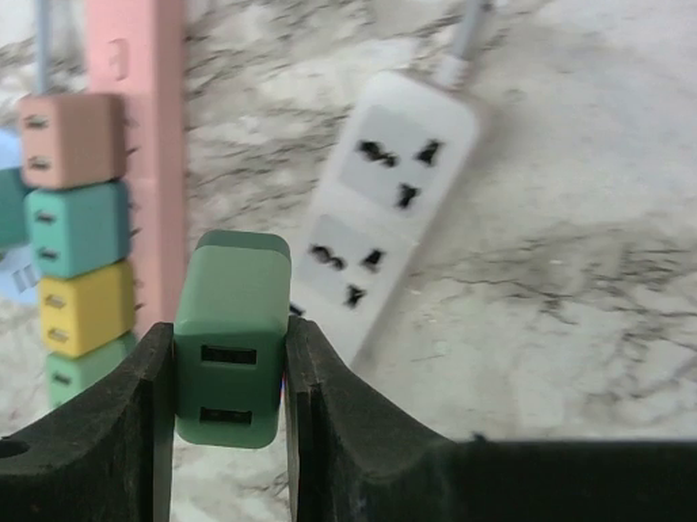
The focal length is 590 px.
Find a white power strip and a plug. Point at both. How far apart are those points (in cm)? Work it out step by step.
White power strip: at (415, 126), depth ≈ 22.1 cm
Plug: at (79, 216), depth ≈ 27.1 cm
Difference across the image ≈ 14.5 cm
Depth difference = 27.1 - 22.1 = 5.0 cm
Distance = √(difference across the image² + depth difference²) = √(14.5² + 5.0²) = 15.3 cm
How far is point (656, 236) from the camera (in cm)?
21.9
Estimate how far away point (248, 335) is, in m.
0.128
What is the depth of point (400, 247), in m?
0.237
